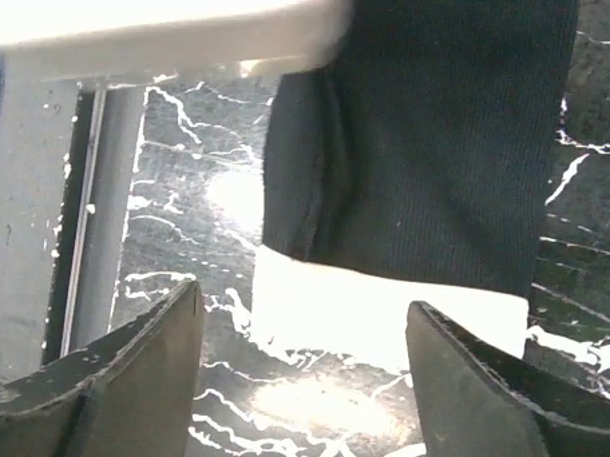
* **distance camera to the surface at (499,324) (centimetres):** 22.9
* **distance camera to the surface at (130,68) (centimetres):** 6.6
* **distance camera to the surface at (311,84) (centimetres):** 25.2
